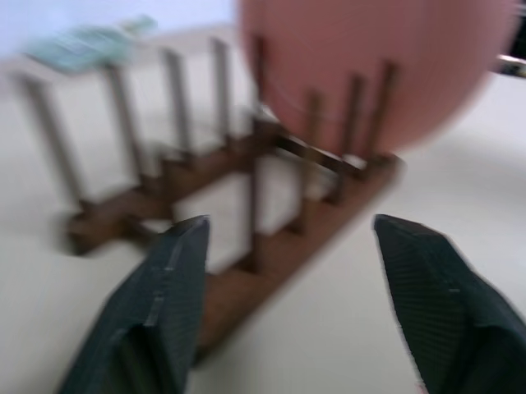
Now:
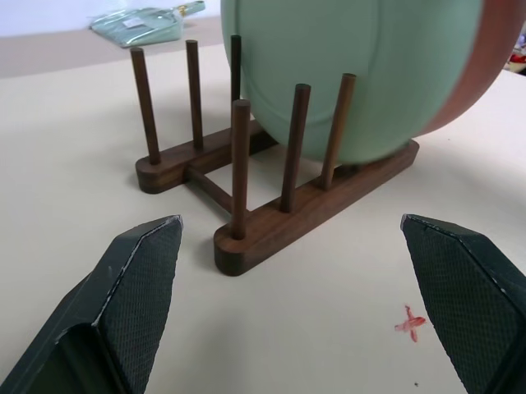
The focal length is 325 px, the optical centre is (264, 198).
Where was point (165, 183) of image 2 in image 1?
[97, 241]
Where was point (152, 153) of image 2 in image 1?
[80, 207]
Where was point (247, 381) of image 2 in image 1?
out of view
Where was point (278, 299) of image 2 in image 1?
out of view
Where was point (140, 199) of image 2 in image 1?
[68, 264]
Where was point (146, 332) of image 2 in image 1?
on the gripper
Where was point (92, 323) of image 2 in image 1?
on the gripper
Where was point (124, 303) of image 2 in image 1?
on the gripper
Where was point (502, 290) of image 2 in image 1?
on the gripper
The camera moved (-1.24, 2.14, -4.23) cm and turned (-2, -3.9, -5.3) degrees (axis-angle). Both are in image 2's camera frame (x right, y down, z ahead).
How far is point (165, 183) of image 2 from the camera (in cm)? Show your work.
In image 1: (97, 241)
Lens distortion: small
Without the rotation = (97, 241) rotated by (2, 3.9, 5.3) degrees = (122, 214)
Parallax in x = 122 - 165 = -43 px
Pixels from centre = 122 - 264 = -142 px
Depth = (focal length * move right - pixels from centre * move ahead) / parallax = (325 * (-1.24) - (-142) * (-4.23)) / (-43) = (-403 - 600.66) / (-43) = -1003.66 / (-43) = 23.3 cm
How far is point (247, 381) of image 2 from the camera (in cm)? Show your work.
In image 1: out of view, so can't triangulate
Estimated depth ≈ 13.3 cm
